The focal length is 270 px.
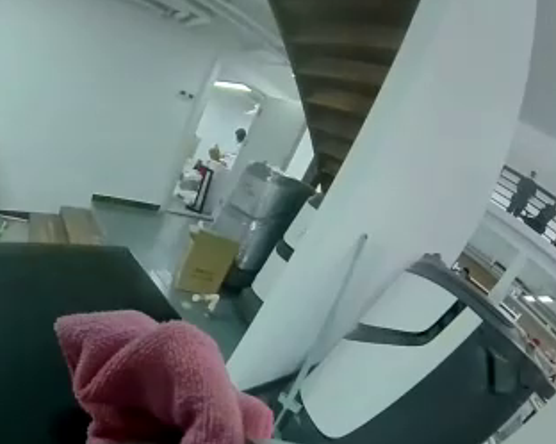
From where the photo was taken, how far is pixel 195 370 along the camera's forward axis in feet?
0.250

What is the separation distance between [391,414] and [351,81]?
7.093ft

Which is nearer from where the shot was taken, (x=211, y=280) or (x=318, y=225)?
(x=318, y=225)

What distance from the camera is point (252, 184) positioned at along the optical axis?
7.585ft

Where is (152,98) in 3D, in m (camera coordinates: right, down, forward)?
(-1.310, -1.453, 2.849)

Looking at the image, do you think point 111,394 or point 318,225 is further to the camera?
point 318,225

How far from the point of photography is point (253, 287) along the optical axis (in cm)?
196.4

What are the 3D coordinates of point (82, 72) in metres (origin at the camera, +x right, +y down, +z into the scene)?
(-1.777, -1.636, 2.224)

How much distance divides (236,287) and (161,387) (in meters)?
2.229

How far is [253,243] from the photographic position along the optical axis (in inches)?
89.13

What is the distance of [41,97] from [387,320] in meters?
3.282

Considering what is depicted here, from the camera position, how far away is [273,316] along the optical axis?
1.014 m

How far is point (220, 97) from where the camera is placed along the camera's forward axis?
3797mm

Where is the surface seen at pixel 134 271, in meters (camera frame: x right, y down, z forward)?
(-0.136, 0.043, 0.232)

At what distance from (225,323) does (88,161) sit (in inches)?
94.26

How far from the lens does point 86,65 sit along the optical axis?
2.217 m

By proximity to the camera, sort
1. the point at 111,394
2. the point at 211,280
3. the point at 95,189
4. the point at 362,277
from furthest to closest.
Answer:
the point at 95,189
the point at 211,280
the point at 362,277
the point at 111,394

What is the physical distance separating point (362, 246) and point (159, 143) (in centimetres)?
287.7

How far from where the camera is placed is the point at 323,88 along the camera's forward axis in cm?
234.7

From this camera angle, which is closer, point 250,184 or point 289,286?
point 289,286

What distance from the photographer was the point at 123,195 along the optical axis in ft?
10.054

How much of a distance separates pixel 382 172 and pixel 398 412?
85.1 cm

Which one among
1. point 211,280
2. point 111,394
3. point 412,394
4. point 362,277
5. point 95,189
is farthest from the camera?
point 95,189
